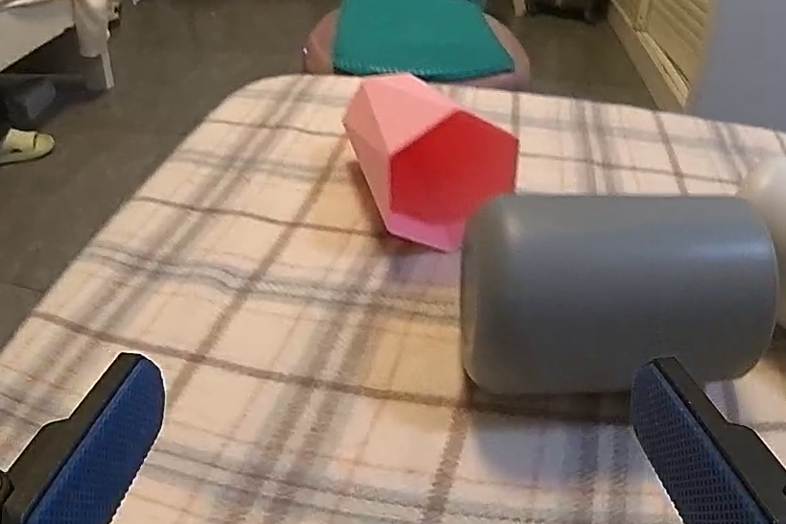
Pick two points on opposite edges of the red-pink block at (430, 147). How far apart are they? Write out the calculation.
True size ≈ 5.9 cm
Edges: (385, 225), (456, 105)
Apparent size = √((456 − 385)² + (225 − 105)²) = 139 px
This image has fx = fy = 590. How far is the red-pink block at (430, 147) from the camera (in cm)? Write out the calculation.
Depth = focal length × true size / apparent size = 590 × 5.9 / 139 = 25.0 cm
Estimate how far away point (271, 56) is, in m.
1.876
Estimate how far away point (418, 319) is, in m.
0.233
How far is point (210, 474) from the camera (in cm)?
16.9
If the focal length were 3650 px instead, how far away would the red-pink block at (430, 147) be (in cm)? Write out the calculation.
Depth = focal length × true size / apparent size = 3650 × 5.9 / 139 = 154.9 cm
